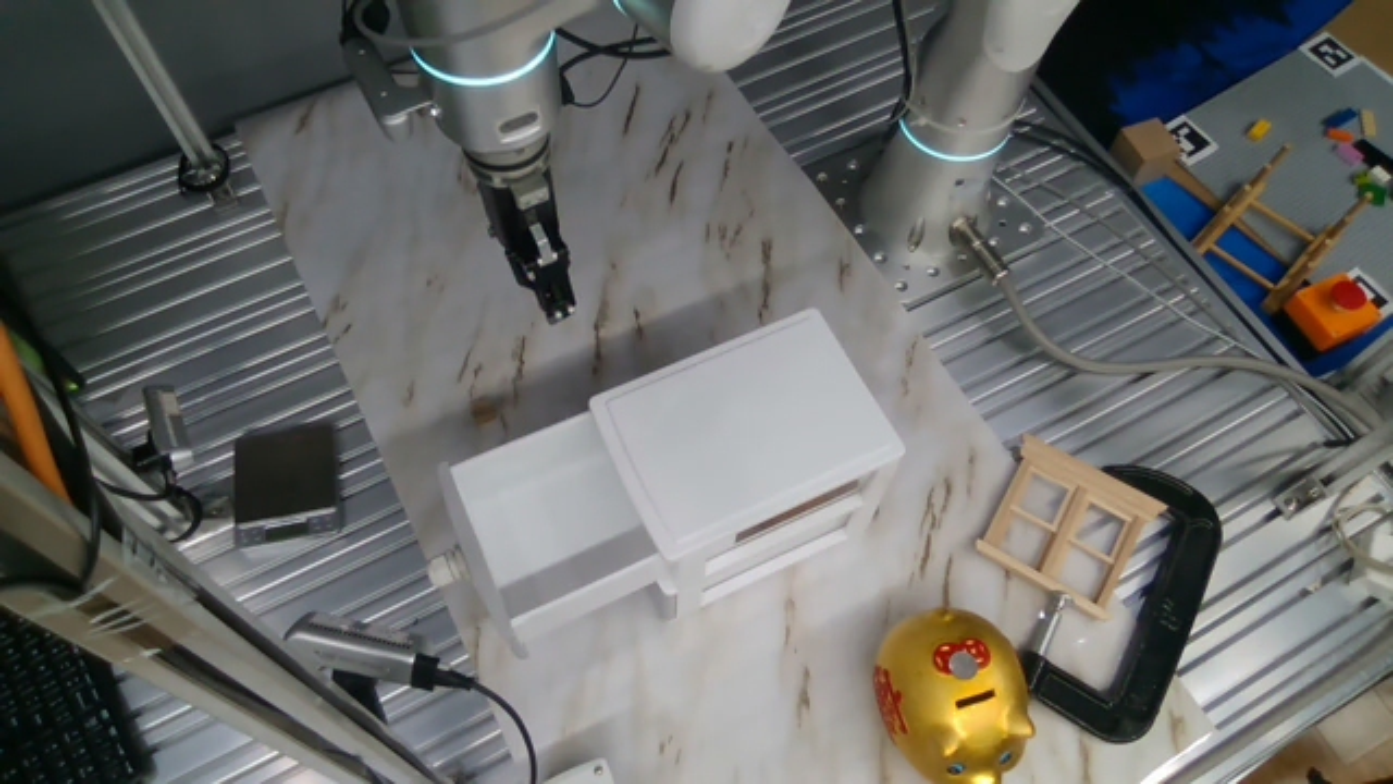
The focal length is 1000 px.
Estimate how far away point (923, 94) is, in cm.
103.3
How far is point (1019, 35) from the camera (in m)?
0.919
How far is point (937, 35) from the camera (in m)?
0.986
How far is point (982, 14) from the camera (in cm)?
90.6
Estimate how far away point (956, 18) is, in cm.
94.6
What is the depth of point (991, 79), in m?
0.976
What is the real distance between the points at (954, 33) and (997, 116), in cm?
11.1
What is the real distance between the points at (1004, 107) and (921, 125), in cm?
8.6
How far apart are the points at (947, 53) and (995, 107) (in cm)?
8.0
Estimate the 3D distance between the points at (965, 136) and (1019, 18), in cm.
16.6
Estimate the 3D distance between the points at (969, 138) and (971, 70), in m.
0.092
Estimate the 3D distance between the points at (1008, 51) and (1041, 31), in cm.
3.3
